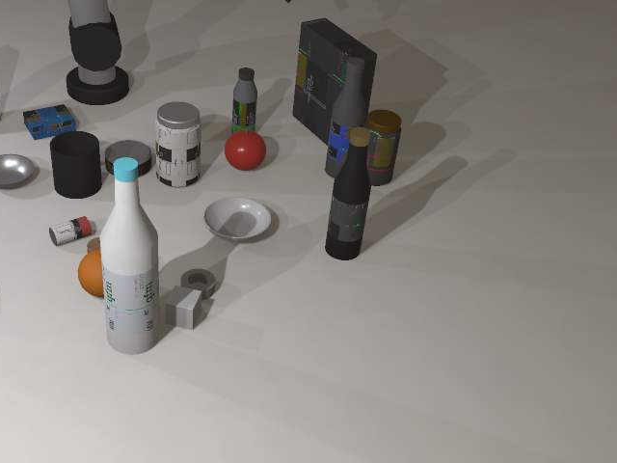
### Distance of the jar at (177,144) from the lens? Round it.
about 1.5 metres

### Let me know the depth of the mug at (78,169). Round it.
about 1.4 metres

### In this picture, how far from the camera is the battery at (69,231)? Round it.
about 1.4 metres

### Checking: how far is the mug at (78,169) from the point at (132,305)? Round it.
about 0.4 metres

